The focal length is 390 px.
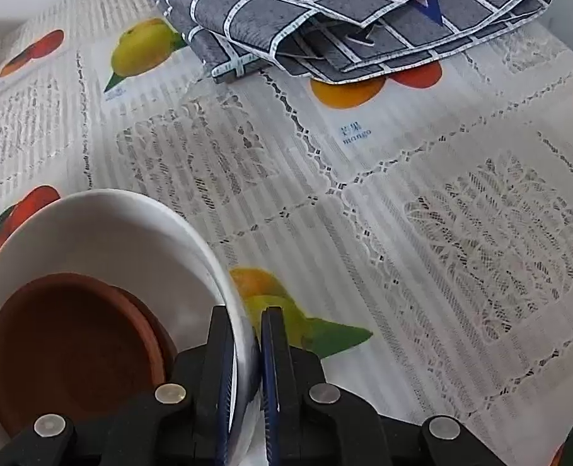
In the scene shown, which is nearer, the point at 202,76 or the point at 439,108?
the point at 439,108

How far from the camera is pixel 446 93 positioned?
0.664 feet

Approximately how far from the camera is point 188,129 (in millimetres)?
216

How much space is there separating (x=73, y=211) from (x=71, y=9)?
37.0 centimetres

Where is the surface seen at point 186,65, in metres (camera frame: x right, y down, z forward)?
(-0.068, -0.117, 0.248)

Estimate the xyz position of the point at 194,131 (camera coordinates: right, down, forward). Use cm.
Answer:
(-5.2, -5.8, 21.4)

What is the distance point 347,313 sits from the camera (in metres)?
0.160

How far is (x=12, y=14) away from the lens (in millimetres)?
353

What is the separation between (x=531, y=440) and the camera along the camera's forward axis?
0.121 meters

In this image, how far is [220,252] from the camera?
18.1cm

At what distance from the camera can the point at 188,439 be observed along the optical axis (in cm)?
6.9

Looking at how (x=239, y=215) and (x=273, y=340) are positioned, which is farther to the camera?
(x=239, y=215)

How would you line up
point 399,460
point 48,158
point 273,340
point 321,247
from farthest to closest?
point 48,158, point 321,247, point 273,340, point 399,460

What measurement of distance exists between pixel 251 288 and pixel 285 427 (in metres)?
0.100

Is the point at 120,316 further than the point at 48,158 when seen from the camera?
No

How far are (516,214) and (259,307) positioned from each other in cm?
12.9

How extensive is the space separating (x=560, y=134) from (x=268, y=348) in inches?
7.89

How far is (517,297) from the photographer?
0.148 metres

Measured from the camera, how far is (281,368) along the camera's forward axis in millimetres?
90

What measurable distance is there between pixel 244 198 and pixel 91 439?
0.464 ft

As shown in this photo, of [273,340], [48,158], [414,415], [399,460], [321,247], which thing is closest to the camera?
[399,460]

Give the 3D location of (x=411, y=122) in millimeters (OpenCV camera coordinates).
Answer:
(69, -58, 197)

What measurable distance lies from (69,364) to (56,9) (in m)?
0.447
